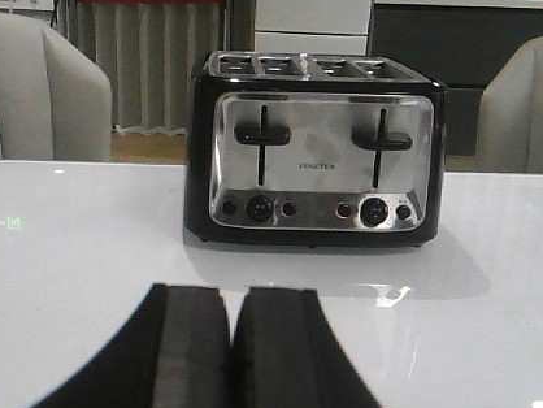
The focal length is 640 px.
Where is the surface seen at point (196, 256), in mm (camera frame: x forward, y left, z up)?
(631, 74, -52)

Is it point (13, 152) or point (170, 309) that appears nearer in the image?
point (170, 309)

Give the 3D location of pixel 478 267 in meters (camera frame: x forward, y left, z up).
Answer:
(0.646, -0.204, -0.062)

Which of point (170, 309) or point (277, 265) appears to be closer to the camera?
point (170, 309)

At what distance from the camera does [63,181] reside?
826mm

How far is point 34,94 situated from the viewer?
153.2 centimetres

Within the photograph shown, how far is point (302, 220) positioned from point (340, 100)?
4.85 inches

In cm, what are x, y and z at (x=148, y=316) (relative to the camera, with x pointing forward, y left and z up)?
(10.4, 2.0, -1.8)

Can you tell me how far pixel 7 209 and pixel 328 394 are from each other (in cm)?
70.9

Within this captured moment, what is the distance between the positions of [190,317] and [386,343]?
0.418 m

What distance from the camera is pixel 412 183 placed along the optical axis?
2.100ft

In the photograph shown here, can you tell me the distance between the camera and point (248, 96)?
601 mm

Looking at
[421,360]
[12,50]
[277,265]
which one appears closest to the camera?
[421,360]

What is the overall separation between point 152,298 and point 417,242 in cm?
57.2

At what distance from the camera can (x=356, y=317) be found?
53.6 centimetres

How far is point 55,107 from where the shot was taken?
1.577m

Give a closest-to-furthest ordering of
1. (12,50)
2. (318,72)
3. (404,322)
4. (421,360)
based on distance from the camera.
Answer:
(421,360)
(404,322)
(318,72)
(12,50)

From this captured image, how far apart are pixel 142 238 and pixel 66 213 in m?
0.116

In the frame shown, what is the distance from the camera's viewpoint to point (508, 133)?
166.1cm

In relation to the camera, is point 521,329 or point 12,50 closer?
point 521,329

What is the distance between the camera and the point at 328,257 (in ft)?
2.117

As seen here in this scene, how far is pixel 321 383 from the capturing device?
88 mm

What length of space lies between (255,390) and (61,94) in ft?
5.246
